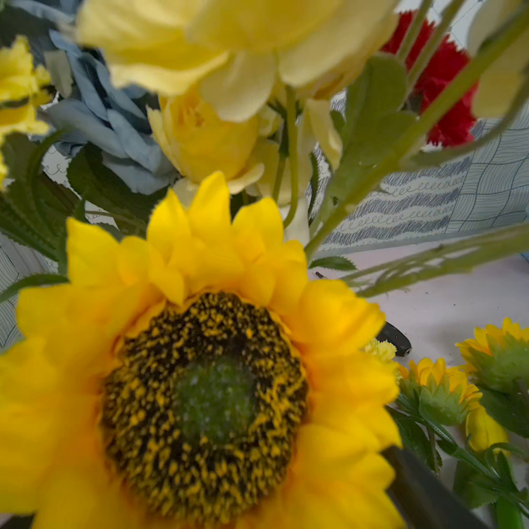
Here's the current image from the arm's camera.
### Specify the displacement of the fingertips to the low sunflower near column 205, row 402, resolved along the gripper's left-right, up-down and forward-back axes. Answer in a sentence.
My fingers reach the low sunflower near column 205, row 402 once I move 0.3 inches to the left, 1.1 inches up and 0.6 inches back.

